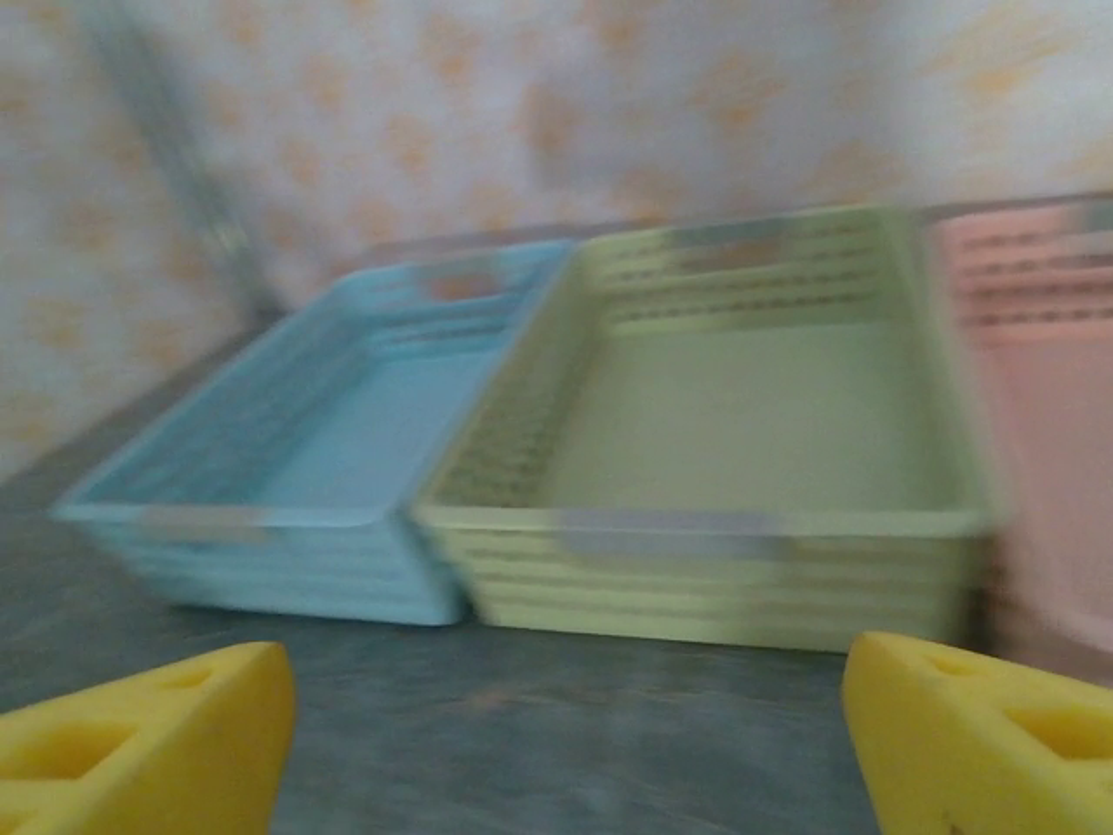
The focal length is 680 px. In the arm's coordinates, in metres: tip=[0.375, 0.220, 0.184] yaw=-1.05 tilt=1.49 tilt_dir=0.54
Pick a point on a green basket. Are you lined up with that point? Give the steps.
Green basket: at (720, 447)
Going straight down, the gripper lands: below the picture
Error right in the picture ≈ 0.057 m
Error up in the picture ≈ 0.258 m
Picture right, in the arm's axes = (cos(yaw), sin(yaw)) = (cos(-1.05), sin(-1.05)) = (0.498, -0.867)
Picture up, in the arm's axes = (-sin(yaw), cos(yaw)) = (0.867, 0.498)
Move = error right * picture right + error up * picture up = 0.057 * (0.498, -0.867) + 0.258 * (0.867, 0.498) = (0.252, 0.079) m
Target = tip + move = (0.375, 0.220) + (0.252, 0.079) = (0.627, 0.299) m
Distance to move = sqrt(0.252^2 + 0.079^2) = 0.264 m
Lined up (within 0.02 m)? 0.264 >= 0.02, so no
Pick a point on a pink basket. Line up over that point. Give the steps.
Pink basket: at (1030, 270)
Going straight down, the gripper lands: below the picture
Error right in the picture ≈ 0.243 m
Error up in the picture ≈ 0.299 m
Picture right, in the arm's axes = (cos(yaw), sin(yaw)) = (cos(-1.05), sin(-1.05)) = (0.498, -0.867)
Picture up, in the arm's axes = (-sin(yaw), cos(yaw)) = (0.867, 0.498)
Move = error right * picture right + error up * picture up = 0.243 * (0.498, -0.867) + 0.299 * (0.867, 0.498) = (0.380, -0.062) m
Target = tip + move = (0.375, 0.220) + (0.380, -0.062) = (0.755, 0.158) m
Distance to move = sqrt(0.380^2 + (-0.062)^2) = 0.385 m
Lined up to begin with (within 0.02 m)? 0.385 >= 0.02, so no
